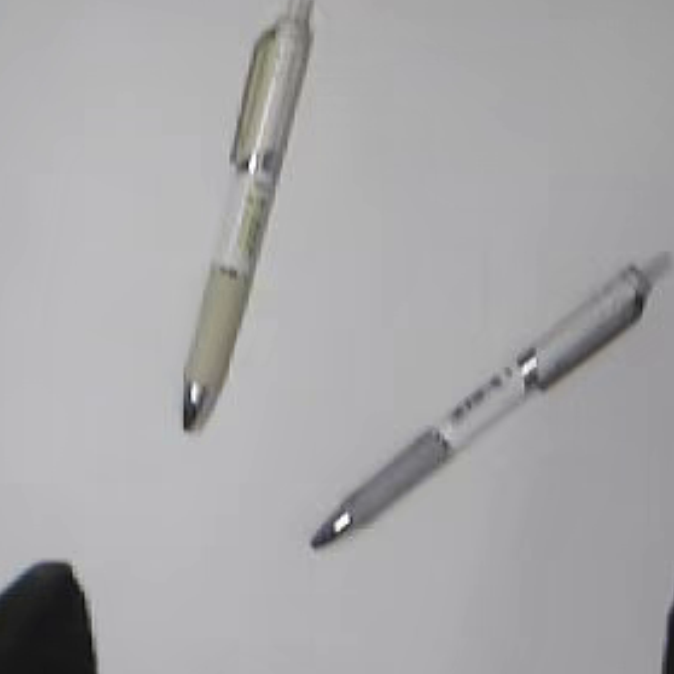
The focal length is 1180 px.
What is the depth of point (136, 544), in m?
0.38
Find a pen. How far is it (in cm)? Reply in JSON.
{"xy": [542, 365], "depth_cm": 36.8}
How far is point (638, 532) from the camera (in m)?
0.38
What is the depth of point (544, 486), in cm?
37.6
